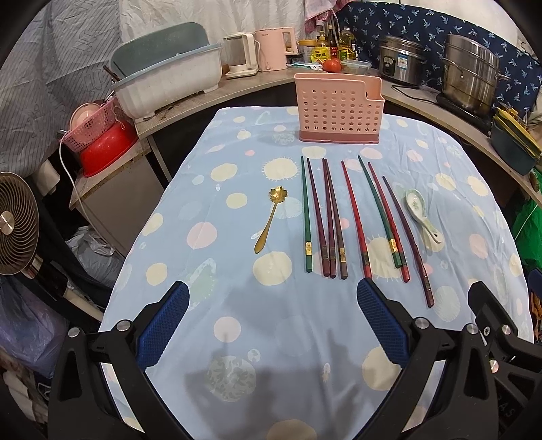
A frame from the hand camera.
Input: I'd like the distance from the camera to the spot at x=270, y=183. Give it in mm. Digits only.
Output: 350
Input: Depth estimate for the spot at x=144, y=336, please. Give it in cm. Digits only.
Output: 6.0
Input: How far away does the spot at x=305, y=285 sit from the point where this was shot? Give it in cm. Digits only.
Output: 22.7
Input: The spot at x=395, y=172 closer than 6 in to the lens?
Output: No.
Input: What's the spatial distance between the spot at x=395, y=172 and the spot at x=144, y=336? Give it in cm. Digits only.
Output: 42.0
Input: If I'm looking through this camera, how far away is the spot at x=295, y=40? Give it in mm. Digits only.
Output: 705
